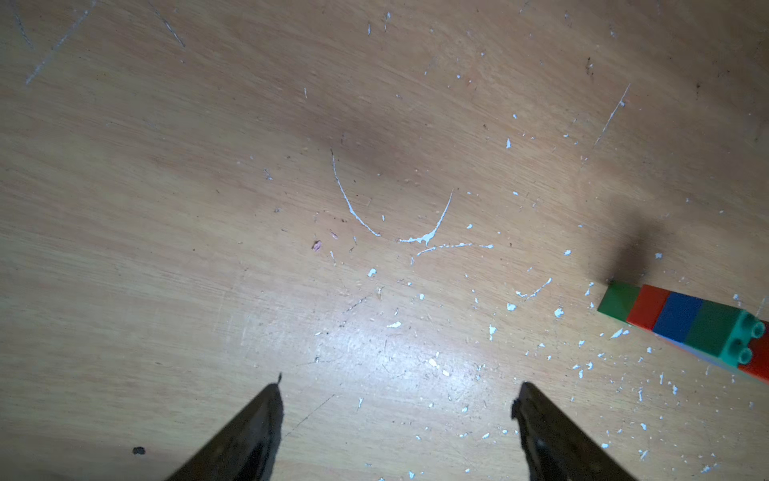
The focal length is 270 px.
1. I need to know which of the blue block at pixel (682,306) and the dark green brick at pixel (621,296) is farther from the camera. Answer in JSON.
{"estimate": "dark green brick"}
